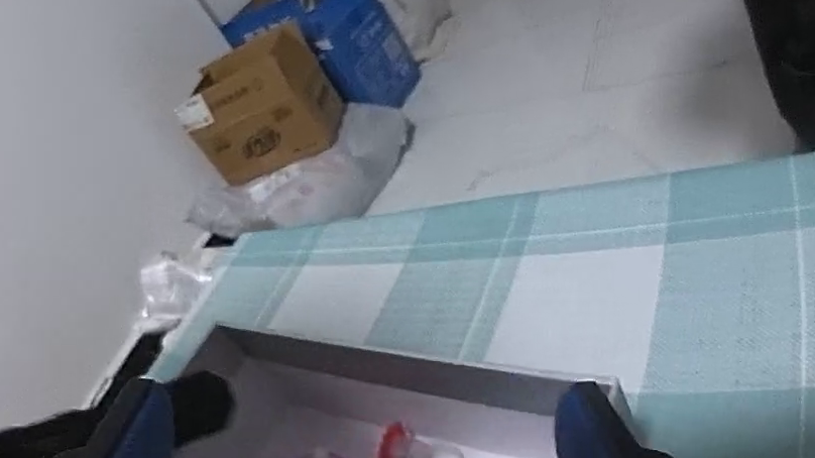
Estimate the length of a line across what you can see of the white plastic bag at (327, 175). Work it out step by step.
Physical size ≈ 43.8 cm
Endpoints: (227, 236), (410, 126)
Size in the image = √((410 − 227)² + (236 − 126)²) = 214 px
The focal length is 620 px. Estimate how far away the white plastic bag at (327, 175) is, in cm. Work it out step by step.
Depth = focal length × physical size / size in the image = 620 × 43.8 / 214 = 126.9 cm
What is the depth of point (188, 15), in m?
1.322
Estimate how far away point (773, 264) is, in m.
0.205
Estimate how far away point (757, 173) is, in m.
0.242
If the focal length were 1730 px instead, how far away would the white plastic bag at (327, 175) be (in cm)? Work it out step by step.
Depth = focal length × physical size / size in the image = 1730 × 43.8 / 214 = 354.1 cm
